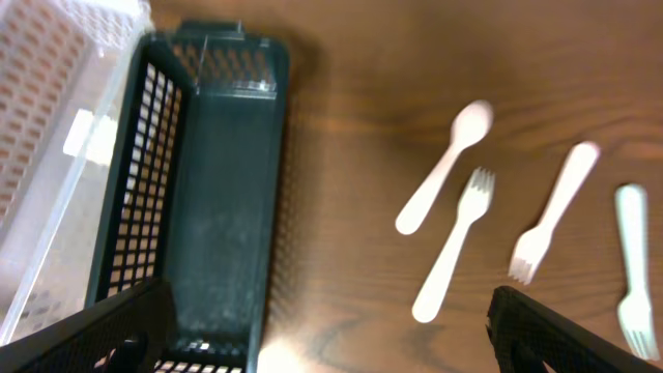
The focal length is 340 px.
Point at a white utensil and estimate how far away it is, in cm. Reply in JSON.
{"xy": [472, 120], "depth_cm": 34.7}
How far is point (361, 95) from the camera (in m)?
0.357
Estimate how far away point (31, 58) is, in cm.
30.7
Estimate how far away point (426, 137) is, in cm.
34.9
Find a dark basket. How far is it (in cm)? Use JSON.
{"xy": [188, 213], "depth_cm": 33.5}
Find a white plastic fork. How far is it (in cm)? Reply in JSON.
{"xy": [532, 244], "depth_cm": 32.6}
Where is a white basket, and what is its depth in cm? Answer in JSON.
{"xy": [67, 37], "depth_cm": 33.0}
